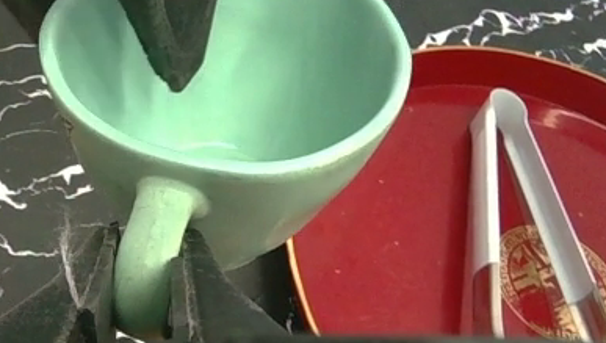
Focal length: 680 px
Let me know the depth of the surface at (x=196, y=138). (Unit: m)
The camera is 0.196 metres from the surface at (x=196, y=138).
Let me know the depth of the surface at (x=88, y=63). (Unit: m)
The camera is 0.163 metres from the surface at (x=88, y=63).
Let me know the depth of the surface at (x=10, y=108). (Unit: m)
The camera is 0.342 metres from the surface at (x=10, y=108).
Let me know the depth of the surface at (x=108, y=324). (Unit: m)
The camera is 0.111 metres from the surface at (x=108, y=324).
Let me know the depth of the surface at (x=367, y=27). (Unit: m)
The camera is 0.177 metres from the surface at (x=367, y=27).
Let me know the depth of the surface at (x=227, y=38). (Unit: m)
The camera is 0.195 metres from the surface at (x=227, y=38).
